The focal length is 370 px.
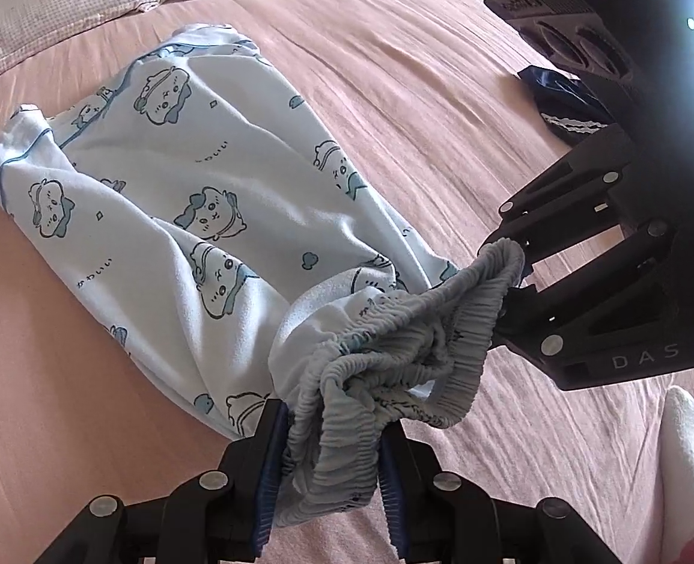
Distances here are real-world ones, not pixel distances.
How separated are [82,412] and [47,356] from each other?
3.8 cm

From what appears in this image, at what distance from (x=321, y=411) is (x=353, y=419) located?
12 mm

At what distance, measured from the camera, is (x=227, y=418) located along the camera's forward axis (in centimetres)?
15.5

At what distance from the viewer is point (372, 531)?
0.146 metres

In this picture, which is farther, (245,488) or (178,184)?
(178,184)

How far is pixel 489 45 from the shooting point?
0.402 metres

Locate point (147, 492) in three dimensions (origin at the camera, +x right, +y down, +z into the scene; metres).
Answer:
(-0.091, 0.096, 0.132)

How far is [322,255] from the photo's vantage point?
0.197 meters

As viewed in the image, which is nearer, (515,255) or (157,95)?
(515,255)

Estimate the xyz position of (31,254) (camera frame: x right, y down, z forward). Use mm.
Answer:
(-193, -22, 166)

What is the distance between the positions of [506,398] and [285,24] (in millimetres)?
400

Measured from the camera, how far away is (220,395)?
160 millimetres

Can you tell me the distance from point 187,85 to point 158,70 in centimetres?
3.1

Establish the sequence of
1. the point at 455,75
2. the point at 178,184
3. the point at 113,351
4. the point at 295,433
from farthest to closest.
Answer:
1. the point at 455,75
2. the point at 178,184
3. the point at 113,351
4. the point at 295,433

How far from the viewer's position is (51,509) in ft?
0.362

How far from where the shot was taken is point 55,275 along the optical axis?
0.561 feet

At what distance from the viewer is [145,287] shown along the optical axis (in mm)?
173

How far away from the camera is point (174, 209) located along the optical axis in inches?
7.84

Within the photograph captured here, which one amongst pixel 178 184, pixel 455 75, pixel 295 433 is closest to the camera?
pixel 295 433

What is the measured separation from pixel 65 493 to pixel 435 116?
1.224 ft

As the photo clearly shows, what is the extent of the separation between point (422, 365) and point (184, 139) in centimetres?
20.2

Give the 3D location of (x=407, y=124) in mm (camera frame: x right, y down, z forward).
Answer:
(51, -130, 283)

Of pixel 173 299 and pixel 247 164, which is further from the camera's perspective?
pixel 247 164
